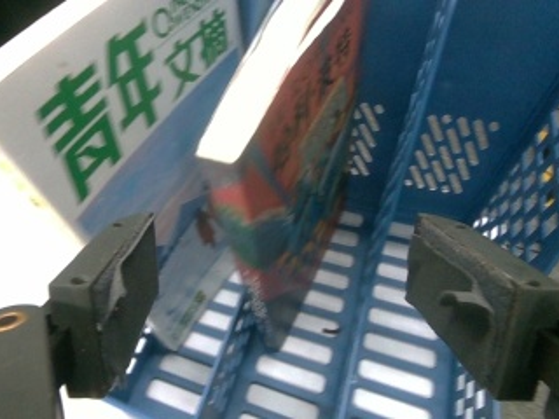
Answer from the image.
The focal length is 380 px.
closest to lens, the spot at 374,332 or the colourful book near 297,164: The colourful book near 297,164.
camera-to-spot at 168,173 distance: 24.7 centimetres.
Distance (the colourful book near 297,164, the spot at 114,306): 14.7 centimetres.
